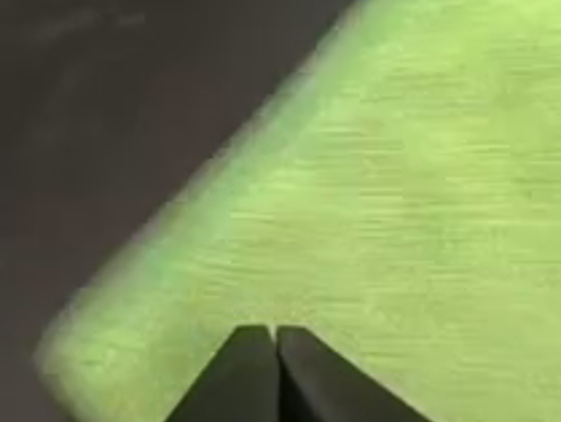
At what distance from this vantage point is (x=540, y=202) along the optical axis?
131mm

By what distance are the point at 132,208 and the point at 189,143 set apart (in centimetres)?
1.4

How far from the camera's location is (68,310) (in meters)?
0.129

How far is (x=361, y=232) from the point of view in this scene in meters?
0.130

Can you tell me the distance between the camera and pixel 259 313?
0.125 meters

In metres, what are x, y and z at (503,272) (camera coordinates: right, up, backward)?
(0.031, -0.009, -0.127)

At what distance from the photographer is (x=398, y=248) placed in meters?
0.128

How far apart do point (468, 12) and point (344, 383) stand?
79 millimetres

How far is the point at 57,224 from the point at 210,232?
2.5 cm

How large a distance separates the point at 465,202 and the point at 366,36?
1.35 inches

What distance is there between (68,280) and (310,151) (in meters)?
0.042

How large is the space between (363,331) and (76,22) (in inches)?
2.93

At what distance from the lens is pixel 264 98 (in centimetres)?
14.4

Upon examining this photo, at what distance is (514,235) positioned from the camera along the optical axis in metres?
0.129

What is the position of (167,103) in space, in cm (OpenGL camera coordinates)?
(-1.9, 1.8, -14.4)

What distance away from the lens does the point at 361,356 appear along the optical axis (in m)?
0.122

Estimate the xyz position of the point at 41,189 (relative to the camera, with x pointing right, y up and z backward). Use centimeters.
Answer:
(-3.9, 0.3, -13.7)

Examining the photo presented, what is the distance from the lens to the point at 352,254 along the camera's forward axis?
12.8cm
